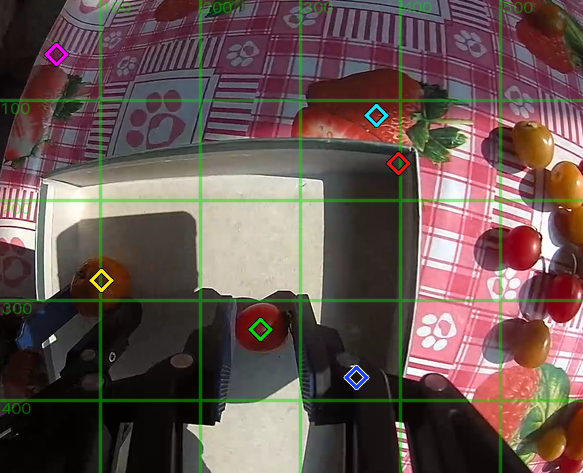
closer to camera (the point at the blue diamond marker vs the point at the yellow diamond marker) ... the point at the blue diamond marker
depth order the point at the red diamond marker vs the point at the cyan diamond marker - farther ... the point at the cyan diamond marker
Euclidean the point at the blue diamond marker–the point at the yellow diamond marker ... 0.132 meters
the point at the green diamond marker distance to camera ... 0.112 meters
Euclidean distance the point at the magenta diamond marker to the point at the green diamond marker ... 0.254 meters
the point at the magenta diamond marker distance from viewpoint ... 0.145 meters
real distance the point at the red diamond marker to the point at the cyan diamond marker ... 0.039 meters
